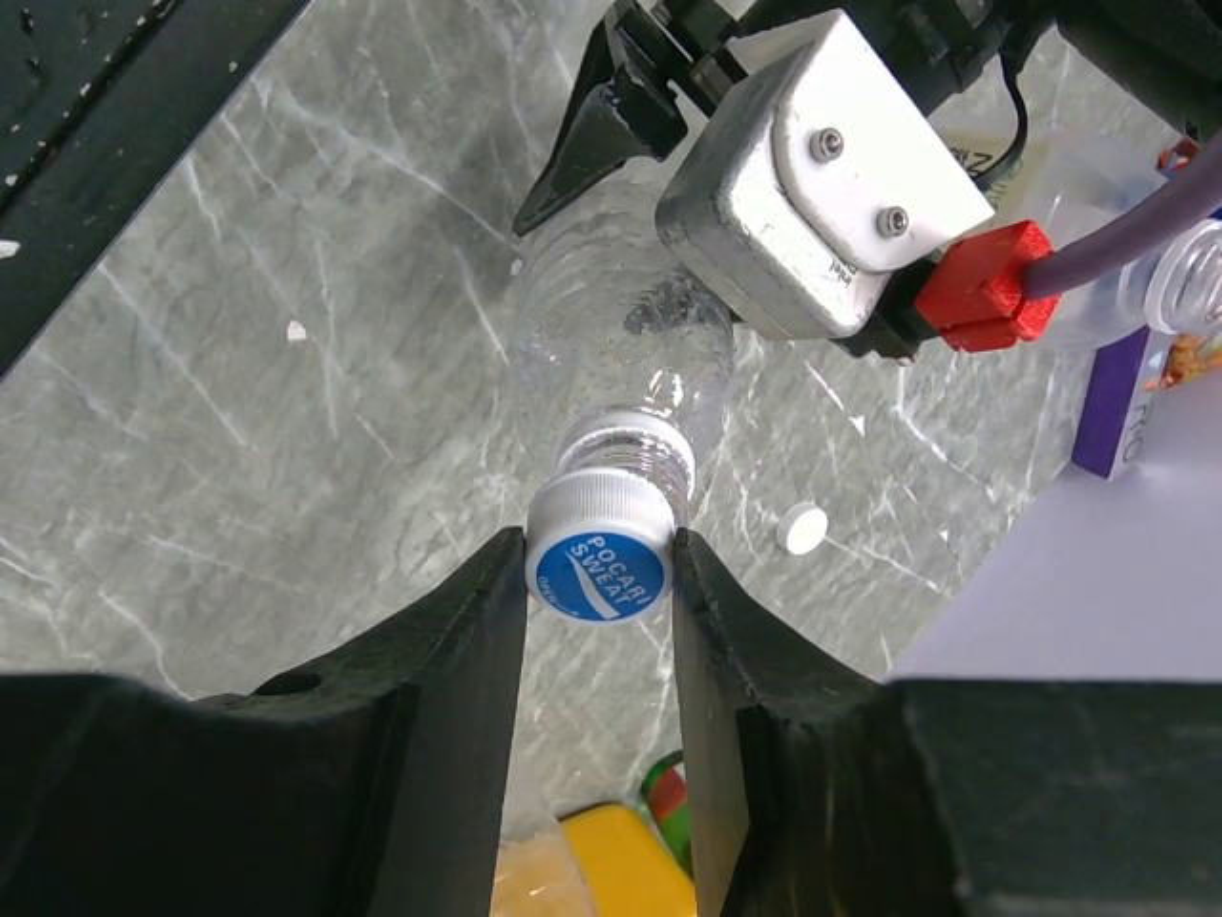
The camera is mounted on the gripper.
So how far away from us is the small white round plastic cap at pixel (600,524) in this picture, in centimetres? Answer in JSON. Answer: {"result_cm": 13.5}
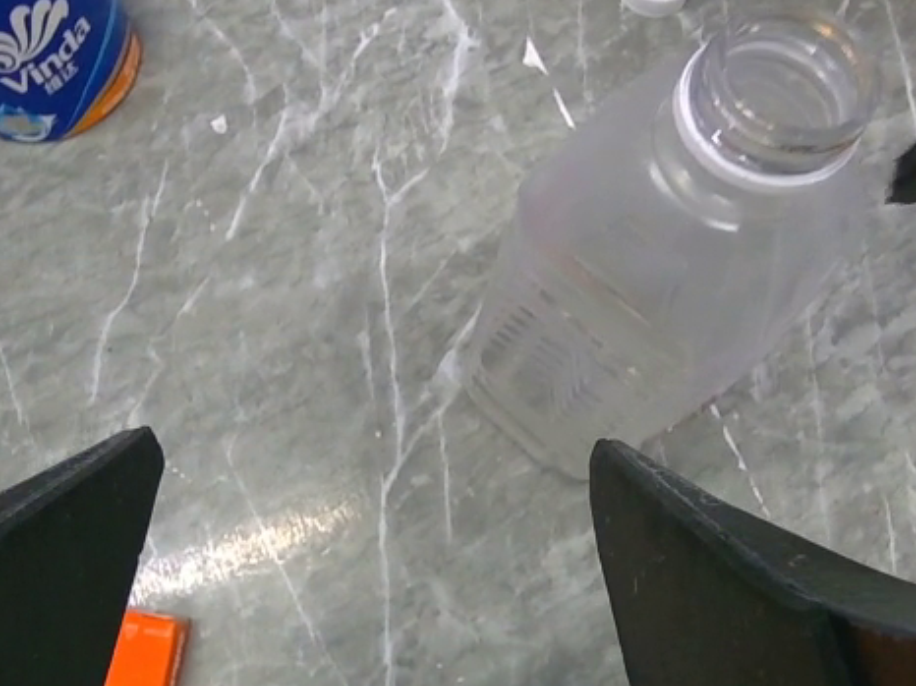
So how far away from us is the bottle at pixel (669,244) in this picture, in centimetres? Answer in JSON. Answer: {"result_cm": 18.2}
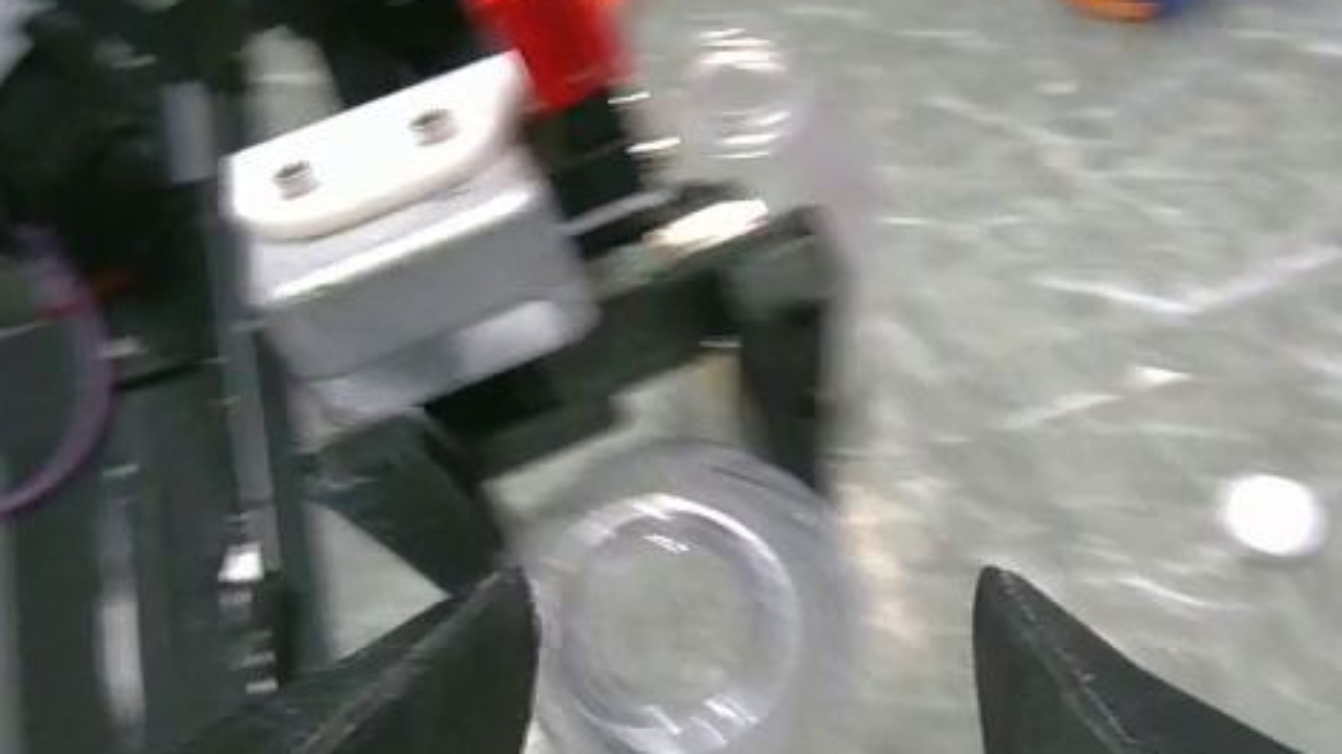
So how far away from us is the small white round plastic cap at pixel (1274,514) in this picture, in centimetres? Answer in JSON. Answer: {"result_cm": 52.4}
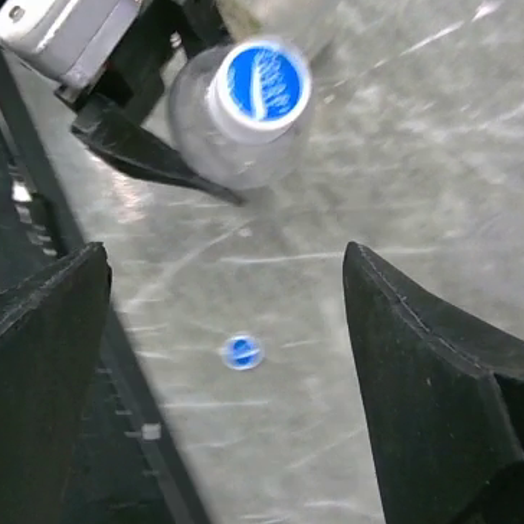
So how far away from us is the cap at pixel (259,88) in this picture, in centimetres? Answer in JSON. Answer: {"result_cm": 18.1}
